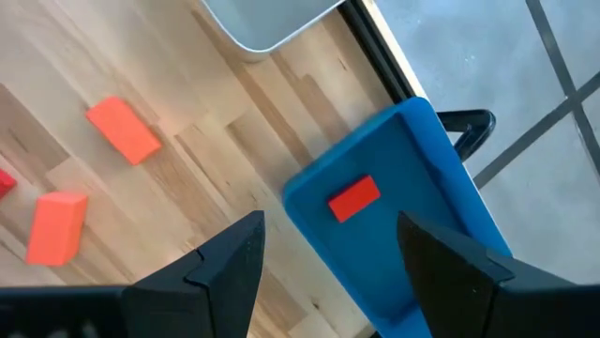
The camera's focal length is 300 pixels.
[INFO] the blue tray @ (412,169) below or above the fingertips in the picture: Above.
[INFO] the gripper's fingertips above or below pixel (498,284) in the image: Above.
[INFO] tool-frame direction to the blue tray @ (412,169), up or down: Down.
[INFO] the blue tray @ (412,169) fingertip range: 31.5cm.
